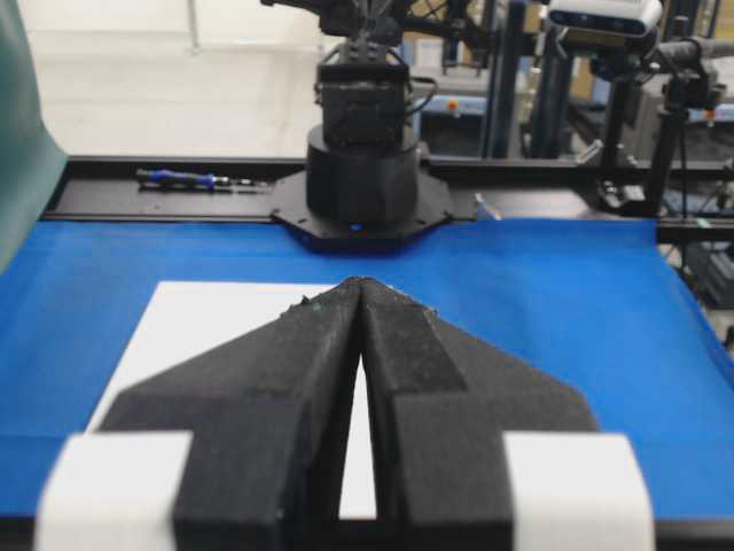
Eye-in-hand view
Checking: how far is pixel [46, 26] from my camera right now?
I'd say 4113 mm.
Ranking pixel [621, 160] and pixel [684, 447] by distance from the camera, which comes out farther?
Pixel [621, 160] is further away.
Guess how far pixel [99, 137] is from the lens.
It's about 3058 mm away.
